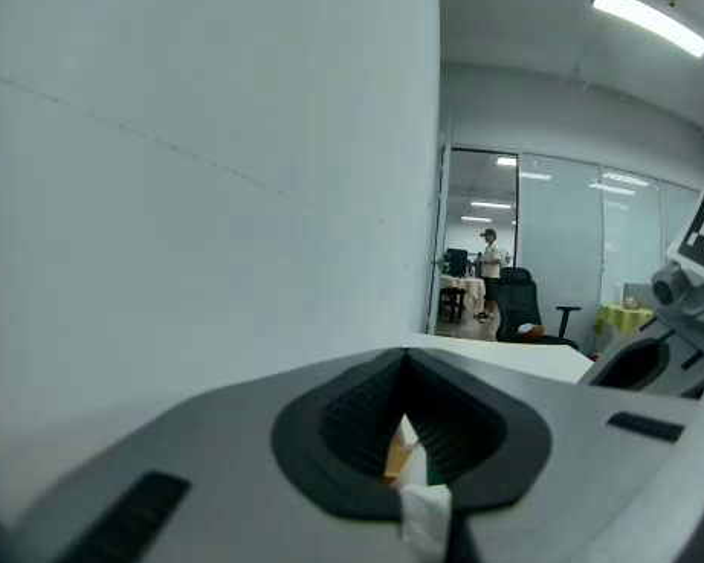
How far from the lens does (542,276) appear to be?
173.3cm

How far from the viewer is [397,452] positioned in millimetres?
257

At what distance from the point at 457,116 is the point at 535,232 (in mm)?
1388

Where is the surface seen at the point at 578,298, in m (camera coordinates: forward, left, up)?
(1.627, -2.173, -0.274)

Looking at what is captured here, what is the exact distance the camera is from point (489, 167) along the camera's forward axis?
6.089ft

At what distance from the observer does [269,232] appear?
9.9 centimetres

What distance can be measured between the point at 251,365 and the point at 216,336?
1.02 inches

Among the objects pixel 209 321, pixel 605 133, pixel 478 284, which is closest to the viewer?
pixel 209 321

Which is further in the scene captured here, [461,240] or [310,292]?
[461,240]

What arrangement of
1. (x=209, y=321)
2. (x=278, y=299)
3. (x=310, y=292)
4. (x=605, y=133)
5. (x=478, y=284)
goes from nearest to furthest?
1. (x=209, y=321)
2. (x=278, y=299)
3. (x=310, y=292)
4. (x=605, y=133)
5. (x=478, y=284)

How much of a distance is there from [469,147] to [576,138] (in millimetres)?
1202

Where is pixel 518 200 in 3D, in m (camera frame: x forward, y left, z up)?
(1.701, -1.546, 0.723)

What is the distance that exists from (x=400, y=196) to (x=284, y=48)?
33.4 centimetres

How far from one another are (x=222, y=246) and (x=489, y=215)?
2580 millimetres

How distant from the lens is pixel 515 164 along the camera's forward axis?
173.0 centimetres

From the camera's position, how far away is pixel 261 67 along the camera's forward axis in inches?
2.62

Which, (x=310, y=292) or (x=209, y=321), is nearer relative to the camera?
(x=209, y=321)

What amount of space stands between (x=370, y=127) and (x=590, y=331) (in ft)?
9.39

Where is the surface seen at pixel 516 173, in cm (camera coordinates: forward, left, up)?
(166.6, -155.4, 100.4)

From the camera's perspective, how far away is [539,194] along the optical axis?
161.5cm

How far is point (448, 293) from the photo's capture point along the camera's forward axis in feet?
10.69

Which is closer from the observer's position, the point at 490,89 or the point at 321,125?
the point at 321,125

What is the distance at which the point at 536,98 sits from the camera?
136.8 cm
